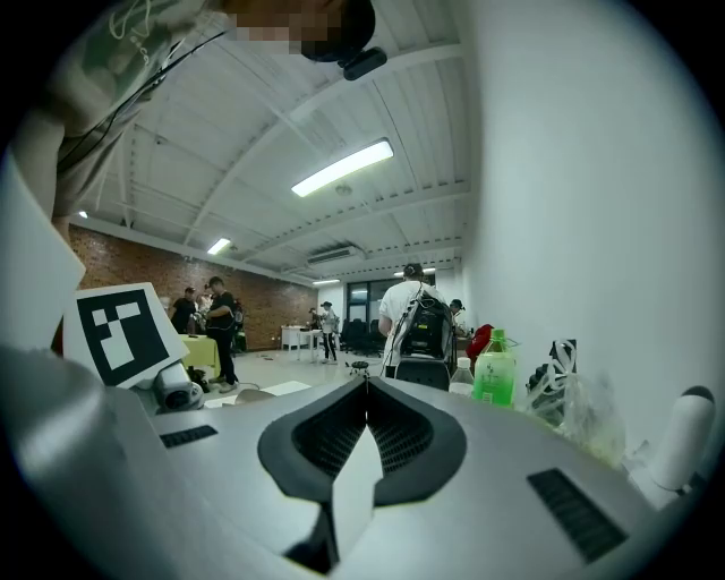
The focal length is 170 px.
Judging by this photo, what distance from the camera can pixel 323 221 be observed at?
301.1 centimetres

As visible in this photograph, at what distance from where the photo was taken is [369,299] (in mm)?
4875

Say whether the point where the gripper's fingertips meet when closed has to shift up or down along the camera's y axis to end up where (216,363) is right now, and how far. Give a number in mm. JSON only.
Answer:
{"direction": "down", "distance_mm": 864}

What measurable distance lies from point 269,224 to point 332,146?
212.7 centimetres

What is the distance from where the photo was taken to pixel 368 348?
4.786 metres

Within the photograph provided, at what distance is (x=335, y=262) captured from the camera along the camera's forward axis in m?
4.425

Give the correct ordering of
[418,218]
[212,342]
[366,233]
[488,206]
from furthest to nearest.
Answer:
[366,233] > [418,218] > [212,342] > [488,206]

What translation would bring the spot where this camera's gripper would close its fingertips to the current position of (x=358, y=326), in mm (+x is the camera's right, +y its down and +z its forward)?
(-174, 927, 4702)

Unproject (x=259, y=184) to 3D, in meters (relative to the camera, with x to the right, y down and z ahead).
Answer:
(-1.475, -1.522, 1.965)

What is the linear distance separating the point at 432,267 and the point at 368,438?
469.3 cm

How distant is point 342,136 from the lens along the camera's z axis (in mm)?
1441

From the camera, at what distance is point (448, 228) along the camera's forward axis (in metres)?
3.169

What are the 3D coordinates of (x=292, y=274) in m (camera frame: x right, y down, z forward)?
(-2.165, -0.528, 4.930)

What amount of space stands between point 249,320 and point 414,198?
483.1 cm

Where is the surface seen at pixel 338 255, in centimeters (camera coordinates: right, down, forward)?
(-64.1, -88.2, 403.8)

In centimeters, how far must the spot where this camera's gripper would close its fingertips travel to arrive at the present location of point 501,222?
160.3

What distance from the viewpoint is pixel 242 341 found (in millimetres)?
3931

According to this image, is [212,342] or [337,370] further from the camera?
[337,370]

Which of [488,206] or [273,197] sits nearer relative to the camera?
[488,206]

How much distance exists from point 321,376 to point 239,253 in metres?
3.828

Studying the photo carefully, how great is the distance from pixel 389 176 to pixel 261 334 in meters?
4.882

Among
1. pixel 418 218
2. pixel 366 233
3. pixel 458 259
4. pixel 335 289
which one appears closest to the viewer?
pixel 418 218

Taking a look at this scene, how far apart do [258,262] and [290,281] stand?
42.92 inches

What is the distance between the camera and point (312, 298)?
200.25 inches

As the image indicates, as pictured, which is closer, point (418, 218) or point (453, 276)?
point (418, 218)

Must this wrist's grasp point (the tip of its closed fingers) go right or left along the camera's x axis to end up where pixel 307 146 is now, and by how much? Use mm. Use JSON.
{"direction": "left", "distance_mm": 627}

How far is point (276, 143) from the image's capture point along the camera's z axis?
1.405 meters
